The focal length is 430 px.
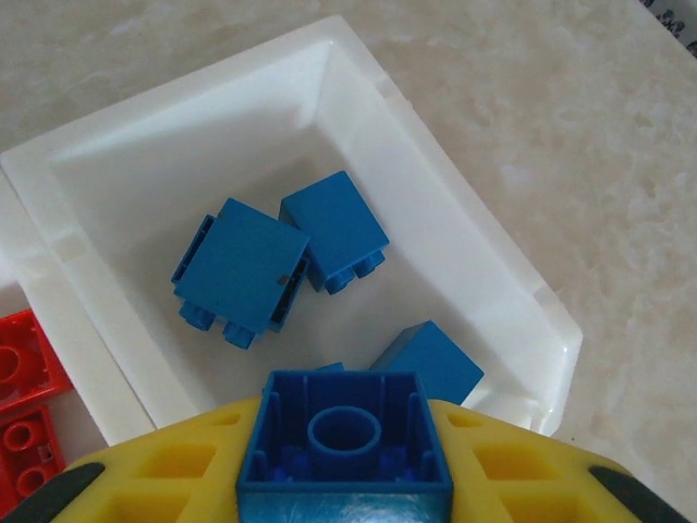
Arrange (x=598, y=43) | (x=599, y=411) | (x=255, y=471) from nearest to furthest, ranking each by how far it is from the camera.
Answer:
(x=255, y=471) < (x=599, y=411) < (x=598, y=43)

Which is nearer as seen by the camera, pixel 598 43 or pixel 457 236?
pixel 457 236

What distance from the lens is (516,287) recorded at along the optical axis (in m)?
0.140

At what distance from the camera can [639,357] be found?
228 mm

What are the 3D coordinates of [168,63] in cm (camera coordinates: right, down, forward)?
(-9.2, -10.7, 22.6)

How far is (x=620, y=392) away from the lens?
22.1 cm

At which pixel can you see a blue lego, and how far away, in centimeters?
(345, 430), 8.2 centimeters

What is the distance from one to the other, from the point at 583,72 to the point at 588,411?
21.2 cm

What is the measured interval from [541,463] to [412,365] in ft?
0.341

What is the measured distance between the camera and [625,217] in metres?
0.252

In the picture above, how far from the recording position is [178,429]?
0.075 metres

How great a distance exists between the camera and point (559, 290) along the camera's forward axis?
9.08 inches

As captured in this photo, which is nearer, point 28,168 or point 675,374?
point 28,168

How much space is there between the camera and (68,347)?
109 mm

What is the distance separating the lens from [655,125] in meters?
0.276

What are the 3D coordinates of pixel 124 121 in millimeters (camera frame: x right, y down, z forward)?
(-65, -43, 128)

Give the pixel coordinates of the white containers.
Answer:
[468,251]

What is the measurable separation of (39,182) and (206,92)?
0.181ft

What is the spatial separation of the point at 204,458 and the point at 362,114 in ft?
0.424
